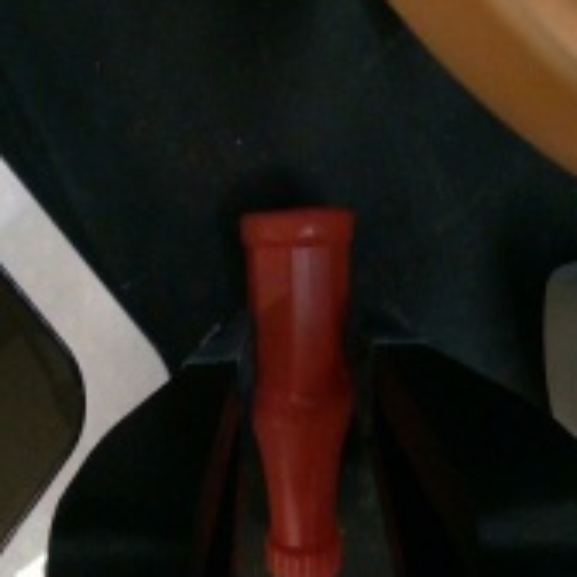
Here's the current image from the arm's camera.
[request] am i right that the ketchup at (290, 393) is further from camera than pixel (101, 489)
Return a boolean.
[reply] True
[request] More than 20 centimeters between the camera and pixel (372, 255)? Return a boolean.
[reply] False
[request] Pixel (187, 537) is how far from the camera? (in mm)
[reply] 71 millimeters
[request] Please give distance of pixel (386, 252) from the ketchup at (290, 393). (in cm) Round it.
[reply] 4 centimeters
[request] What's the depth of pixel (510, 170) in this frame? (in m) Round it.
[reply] 0.14 meters
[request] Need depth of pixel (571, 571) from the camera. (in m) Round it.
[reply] 0.07 meters
